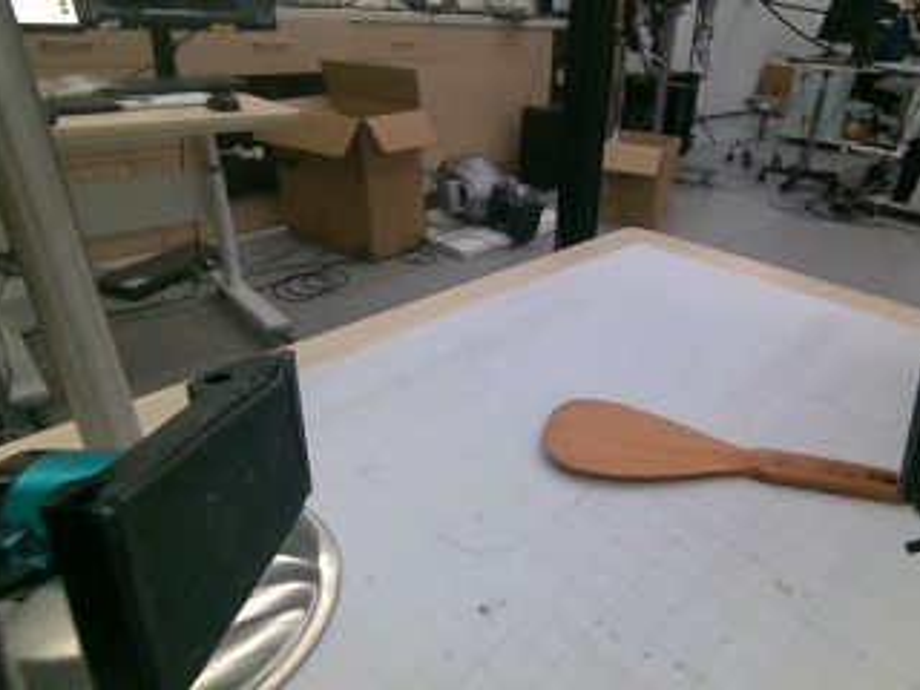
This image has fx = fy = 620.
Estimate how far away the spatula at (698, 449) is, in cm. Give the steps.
Physical span ~ 21.2 cm
Edges: (544, 432), (887, 470)
Apparent span = sqrt((887 - 544)**2 + (470 - 432)**2) = 345 px
Depth = focal length * physical span / apparent span = 620 * 21.2 / 345 = 38.1 cm
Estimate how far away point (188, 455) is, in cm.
6.0
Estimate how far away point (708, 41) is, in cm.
399.5
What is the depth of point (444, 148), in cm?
309.7
